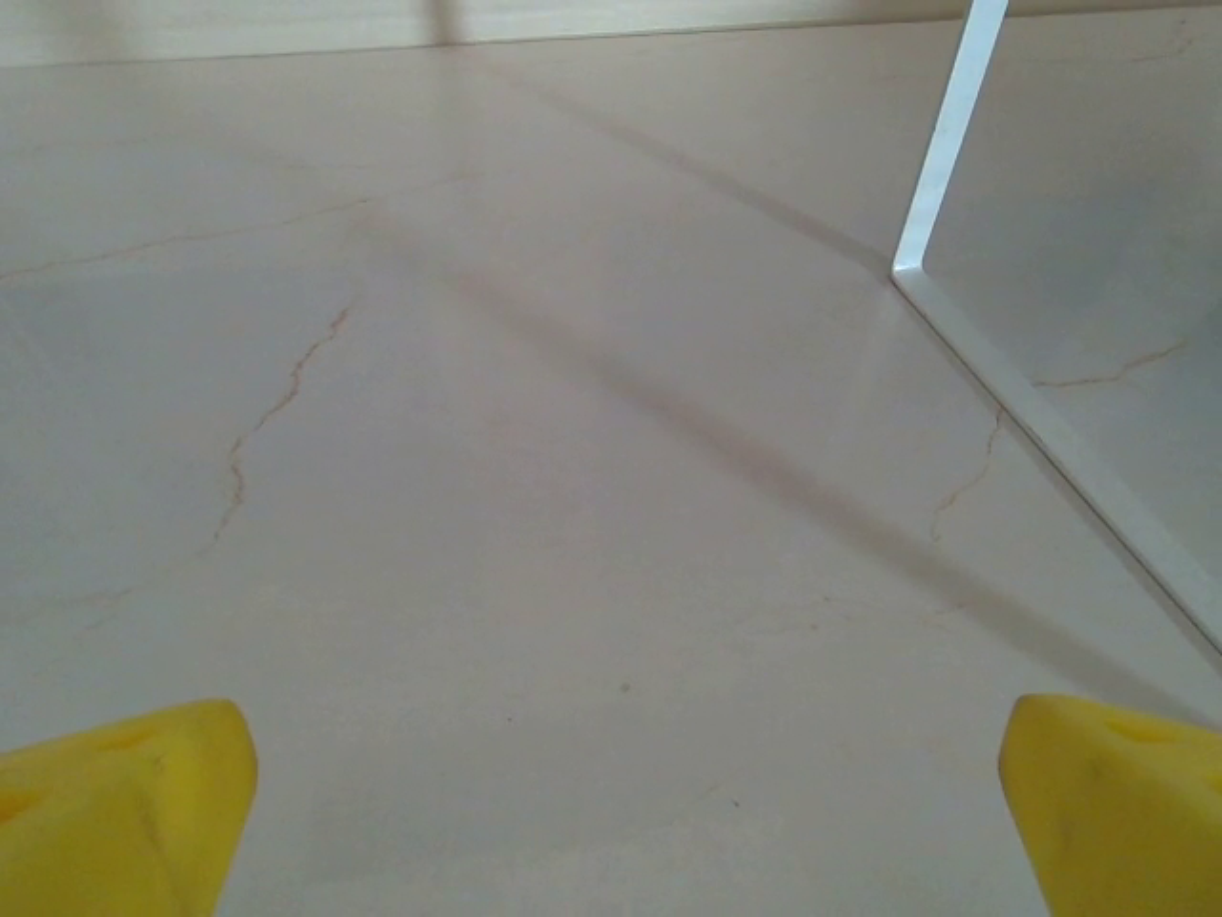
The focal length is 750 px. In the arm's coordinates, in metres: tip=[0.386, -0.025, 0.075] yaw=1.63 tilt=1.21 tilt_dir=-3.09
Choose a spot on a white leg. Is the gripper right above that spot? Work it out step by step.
White leg: at (919, 234)
Spot straight below the gripper: (617, 876)
Gap right in the image ≈ 0.101 m
Gap up in the image ≈ 0.190 m
Image right, in the arm's axes = (cos(yaw), sin(yaw)) = (cos(1.63), sin(1.63)) = (-0.059, 0.998)
Image up, in the arm's axes = (-sin(yaw), cos(yaw)) = (-0.998, -0.059)
Move = gap right * image right + gap up * image up = 0.101 * (-0.059, 0.998) + 0.190 * (-0.998, -0.059) = (-0.196, 0.090) m
Target = tip + move = (0.386, -0.025) + (-0.196, 0.090) = (0.190, 0.065) m
Distance to move = sqrt((-0.196)^2 + 0.090^2) = 0.216 m
Lined up (within 0.02 m)? 0.216 >= 0.02, so no
